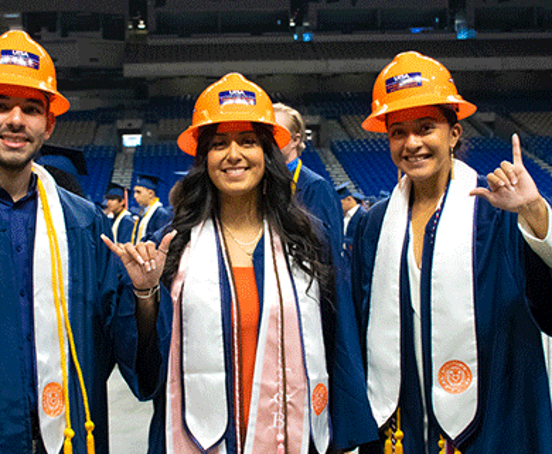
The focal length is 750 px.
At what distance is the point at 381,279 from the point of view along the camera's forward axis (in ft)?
7.73

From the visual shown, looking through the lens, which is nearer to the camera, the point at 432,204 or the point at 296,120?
the point at 432,204

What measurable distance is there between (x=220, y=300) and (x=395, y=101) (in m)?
0.81

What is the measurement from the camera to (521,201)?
2.07m

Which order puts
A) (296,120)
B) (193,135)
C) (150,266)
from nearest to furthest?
(150,266)
(193,135)
(296,120)

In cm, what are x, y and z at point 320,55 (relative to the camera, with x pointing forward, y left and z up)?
(2389, -142, 549)

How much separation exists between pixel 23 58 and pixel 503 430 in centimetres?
173

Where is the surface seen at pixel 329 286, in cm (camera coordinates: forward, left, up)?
(227, -16, -18)

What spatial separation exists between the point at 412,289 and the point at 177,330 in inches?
28.7

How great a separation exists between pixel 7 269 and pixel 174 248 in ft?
1.66

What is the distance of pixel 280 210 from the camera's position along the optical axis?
231 centimetres

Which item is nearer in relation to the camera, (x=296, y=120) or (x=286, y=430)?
(x=286, y=430)

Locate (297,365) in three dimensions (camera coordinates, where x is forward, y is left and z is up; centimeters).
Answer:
(216, -6, -40)

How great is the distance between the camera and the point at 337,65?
77.8ft

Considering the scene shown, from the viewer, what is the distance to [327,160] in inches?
856

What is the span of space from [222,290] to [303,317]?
0.25m

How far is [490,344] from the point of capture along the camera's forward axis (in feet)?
7.34

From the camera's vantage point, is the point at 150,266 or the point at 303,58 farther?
the point at 303,58

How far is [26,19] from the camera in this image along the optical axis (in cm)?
2334

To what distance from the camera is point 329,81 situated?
25.1m

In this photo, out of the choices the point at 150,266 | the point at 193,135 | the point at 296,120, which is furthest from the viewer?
the point at 296,120

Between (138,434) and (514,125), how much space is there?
20.3m

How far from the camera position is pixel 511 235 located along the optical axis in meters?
2.27
